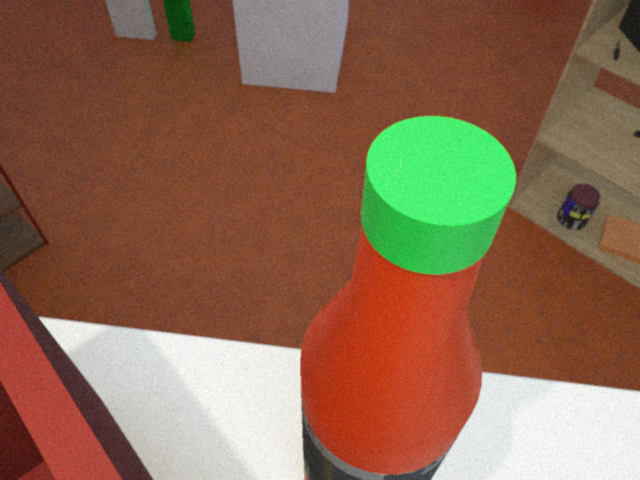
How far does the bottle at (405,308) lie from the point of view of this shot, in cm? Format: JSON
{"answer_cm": 13.8}
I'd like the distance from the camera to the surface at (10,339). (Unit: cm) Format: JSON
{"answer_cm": 16.3}
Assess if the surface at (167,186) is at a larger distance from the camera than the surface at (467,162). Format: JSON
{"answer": true}
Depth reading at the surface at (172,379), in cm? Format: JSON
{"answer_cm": 33.6}
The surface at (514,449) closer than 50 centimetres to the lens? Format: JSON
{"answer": true}
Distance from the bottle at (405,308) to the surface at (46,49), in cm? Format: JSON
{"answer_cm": 213.0}
